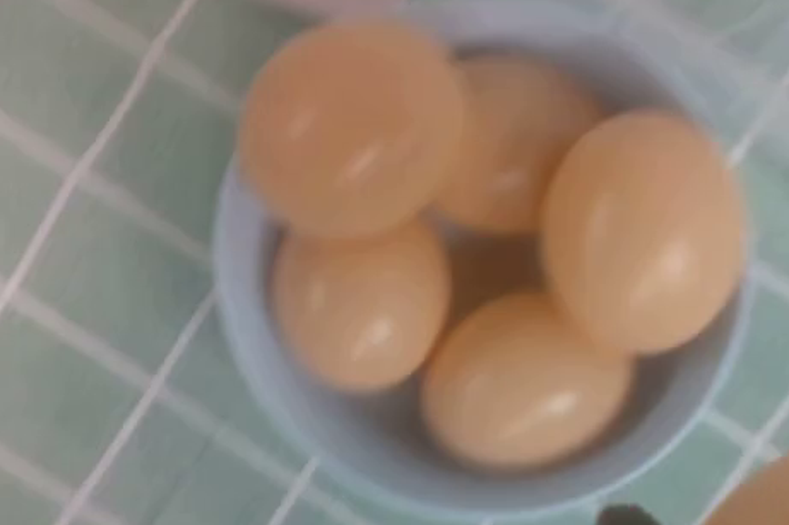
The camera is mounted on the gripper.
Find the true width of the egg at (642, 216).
4.4 cm
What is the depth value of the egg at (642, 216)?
21.2 cm
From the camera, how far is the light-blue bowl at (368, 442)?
25.5 cm
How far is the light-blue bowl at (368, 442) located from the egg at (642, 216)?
8.9 cm
